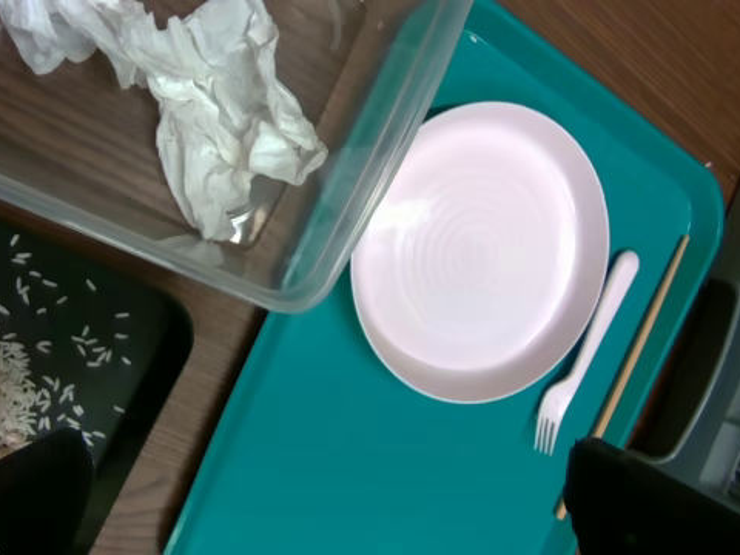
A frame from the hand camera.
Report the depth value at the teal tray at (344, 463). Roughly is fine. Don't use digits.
thirty-two centimetres
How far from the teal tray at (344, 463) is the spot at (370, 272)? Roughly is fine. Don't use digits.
thirteen centimetres
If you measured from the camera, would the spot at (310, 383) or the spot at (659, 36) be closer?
the spot at (310, 383)
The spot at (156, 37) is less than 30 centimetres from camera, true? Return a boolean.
true
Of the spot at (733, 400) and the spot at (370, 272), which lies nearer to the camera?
the spot at (370, 272)
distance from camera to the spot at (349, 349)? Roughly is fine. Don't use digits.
thirty-one centimetres
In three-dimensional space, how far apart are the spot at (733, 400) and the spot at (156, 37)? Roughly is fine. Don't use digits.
forty-four centimetres
